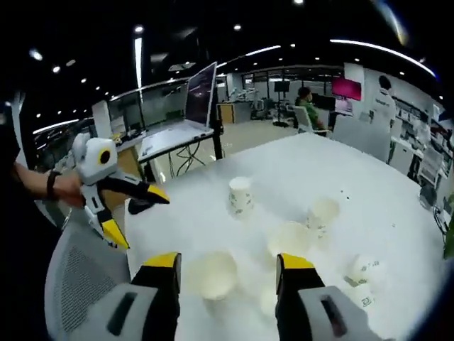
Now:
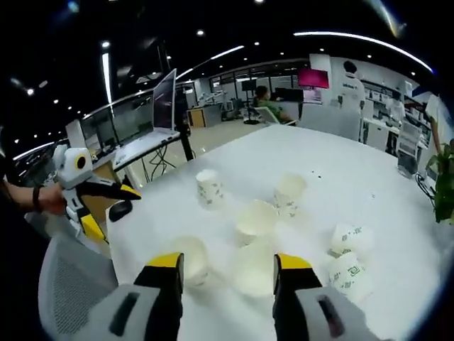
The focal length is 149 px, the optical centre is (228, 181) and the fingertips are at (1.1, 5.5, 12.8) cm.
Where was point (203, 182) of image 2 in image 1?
[236, 190]
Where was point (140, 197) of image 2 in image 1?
[168, 201]
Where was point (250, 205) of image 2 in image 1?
[282, 222]
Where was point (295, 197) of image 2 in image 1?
[327, 221]
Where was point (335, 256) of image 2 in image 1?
[353, 284]
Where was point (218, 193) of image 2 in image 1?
[249, 203]
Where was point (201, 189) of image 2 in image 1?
[233, 197]
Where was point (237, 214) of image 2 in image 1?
[267, 230]
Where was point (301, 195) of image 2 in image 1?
[333, 219]
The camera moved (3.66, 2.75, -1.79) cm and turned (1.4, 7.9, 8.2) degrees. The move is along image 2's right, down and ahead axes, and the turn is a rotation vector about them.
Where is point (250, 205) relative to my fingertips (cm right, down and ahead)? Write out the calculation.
Match in image 1: (282, 222)
Lens distortion: too large to triangulate
Depth by eye ≈ 24.8 cm
Right of the camera ≈ 3.8 cm
Down from the camera ≈ 4.1 cm
From the fingertips = (right, down, depth) - fingertips = (3.8, 4.1, 24.8) - (1.1, 5.5, 12.8) = (2.7, -1.4, 12.0) cm
Would closing now pinch that exact spot? no
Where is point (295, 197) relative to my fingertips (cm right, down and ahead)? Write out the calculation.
Match in image 1: (327, 221)
Lens distortion: too large to triangulate
Depth by eye ≈ 25.7 cm
Right of the camera ≈ 12.5 cm
Down from the camera ≈ 2.9 cm
From the fingertips = (right, down, depth) - fingertips = (12.5, 2.9, 25.7) - (1.1, 5.5, 12.8) = (11.4, -2.6, 12.9) cm
Would closing now pinch that exact spot? no
